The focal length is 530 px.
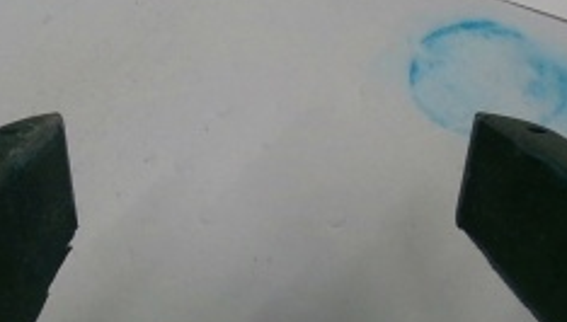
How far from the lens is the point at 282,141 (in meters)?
0.162

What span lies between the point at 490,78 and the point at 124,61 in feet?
0.409

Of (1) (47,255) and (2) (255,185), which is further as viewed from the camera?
(2) (255,185)

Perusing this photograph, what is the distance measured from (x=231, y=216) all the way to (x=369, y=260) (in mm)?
40

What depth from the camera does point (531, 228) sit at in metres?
0.081

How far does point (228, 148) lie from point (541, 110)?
92 millimetres

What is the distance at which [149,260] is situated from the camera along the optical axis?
0.467ft

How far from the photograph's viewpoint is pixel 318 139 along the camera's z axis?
16.1 cm

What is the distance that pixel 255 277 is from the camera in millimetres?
137

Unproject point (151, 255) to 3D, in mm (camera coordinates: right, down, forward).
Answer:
(-37, 26, 143)

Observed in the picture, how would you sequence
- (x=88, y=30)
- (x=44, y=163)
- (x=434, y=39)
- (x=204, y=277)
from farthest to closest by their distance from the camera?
1. (x=88, y=30)
2. (x=434, y=39)
3. (x=204, y=277)
4. (x=44, y=163)

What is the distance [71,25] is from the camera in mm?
208

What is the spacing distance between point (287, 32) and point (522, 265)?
12.8 cm

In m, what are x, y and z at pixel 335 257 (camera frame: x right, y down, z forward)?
(0.013, 0.025, 0.138)

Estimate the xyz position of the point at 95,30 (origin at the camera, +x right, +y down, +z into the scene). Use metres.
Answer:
(-0.075, -0.052, 0.204)

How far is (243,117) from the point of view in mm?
169

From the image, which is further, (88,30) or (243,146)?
(88,30)

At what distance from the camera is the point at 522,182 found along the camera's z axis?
0.080 metres

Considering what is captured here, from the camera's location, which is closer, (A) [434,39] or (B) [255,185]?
(B) [255,185]

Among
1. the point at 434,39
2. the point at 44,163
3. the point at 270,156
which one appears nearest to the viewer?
the point at 44,163

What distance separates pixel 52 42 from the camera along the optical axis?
0.203 meters

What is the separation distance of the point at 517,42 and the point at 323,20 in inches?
2.51

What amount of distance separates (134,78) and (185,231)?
6.7 centimetres
